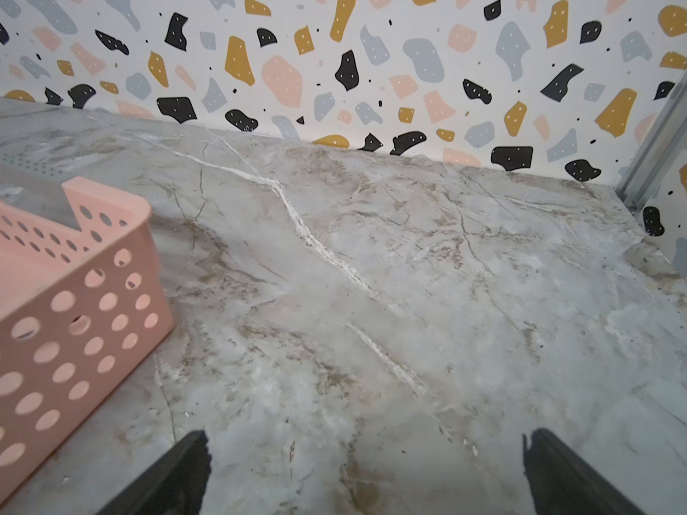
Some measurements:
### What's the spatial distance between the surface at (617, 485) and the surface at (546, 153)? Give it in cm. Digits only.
39.0

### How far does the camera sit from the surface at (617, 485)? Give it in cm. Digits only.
15.7

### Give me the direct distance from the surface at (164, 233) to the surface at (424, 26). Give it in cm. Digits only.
35.4

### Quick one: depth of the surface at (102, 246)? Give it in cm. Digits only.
15.7

